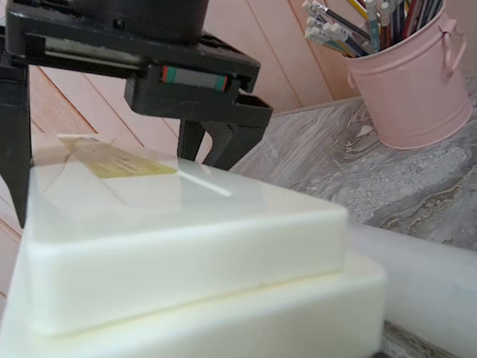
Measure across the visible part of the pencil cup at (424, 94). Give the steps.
Physical size ≈ 10.7 cm
Opposite edges: (398, 43), (447, 136)
Size in the image = √((447 - 398)² + (136 - 43)²) = 105 px
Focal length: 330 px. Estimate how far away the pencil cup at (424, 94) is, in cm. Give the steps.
Distance from the camera = focal length × physical size / size in the image = 330 × 10.7 / 105 = 33.6 cm
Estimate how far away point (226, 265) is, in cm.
6.4
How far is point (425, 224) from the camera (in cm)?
28.5
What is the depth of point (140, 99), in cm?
12.0
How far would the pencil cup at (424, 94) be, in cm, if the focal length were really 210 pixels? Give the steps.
Distance from the camera = focal length × physical size / size in the image = 210 × 10.7 / 105 = 21.4 cm
